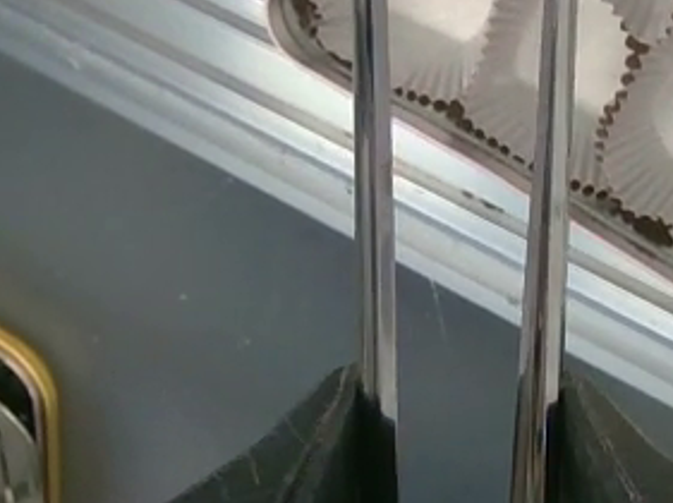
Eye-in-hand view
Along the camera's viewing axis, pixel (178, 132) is 45 centimeters out.
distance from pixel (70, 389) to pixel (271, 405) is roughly 17 centimeters
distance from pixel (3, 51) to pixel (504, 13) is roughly 29 centimeters
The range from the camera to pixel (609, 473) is 9 centimeters.
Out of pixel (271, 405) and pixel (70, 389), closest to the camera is pixel (271, 405).
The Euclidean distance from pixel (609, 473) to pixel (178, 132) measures 38 centimeters.
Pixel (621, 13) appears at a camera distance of 28 centimeters.
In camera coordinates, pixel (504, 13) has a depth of 30 centimeters.
